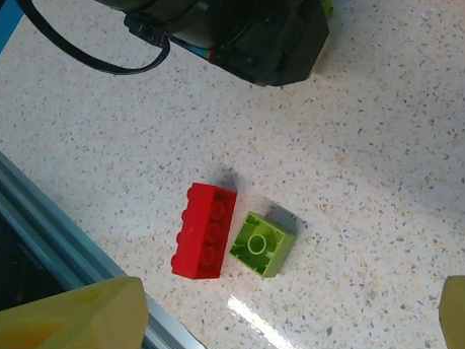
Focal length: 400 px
As the picture shows it, must the red lego at 204,229 be moved right or left so that it lines up with the unmoving gripper?
right
Suppose the gripper extends 80 millimeters forward. Do the fingertips end up short of the point level with the red lego at 204,229?
yes
to avoid bumping into the small green lego at 261,243, should the gripper go left or right?
right
Suppose the gripper extends 300 millimeters forward. Do the fingertips end up short of the point level with the small green lego at 261,243?
no
